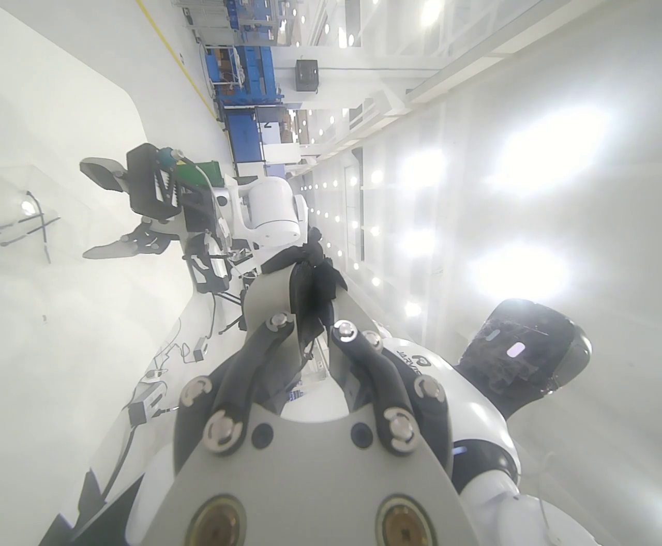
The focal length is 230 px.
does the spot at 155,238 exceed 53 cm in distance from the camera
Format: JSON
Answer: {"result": false}
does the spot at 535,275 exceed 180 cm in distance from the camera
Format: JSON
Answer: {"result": true}
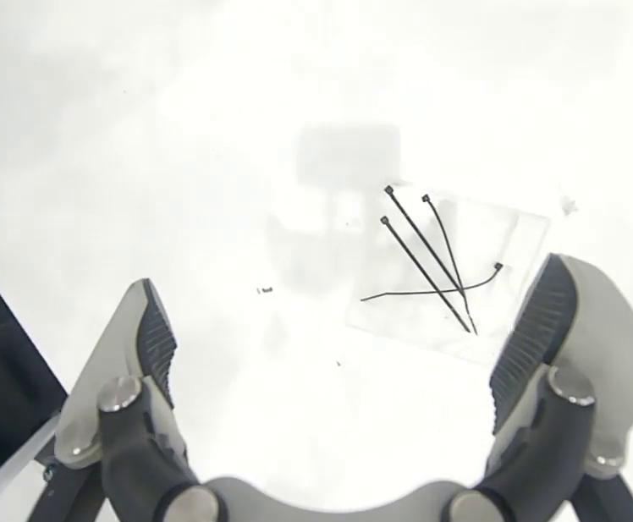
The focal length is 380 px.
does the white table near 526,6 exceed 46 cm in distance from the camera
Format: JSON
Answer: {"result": false}
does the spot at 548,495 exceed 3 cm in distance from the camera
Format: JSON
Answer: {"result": true}
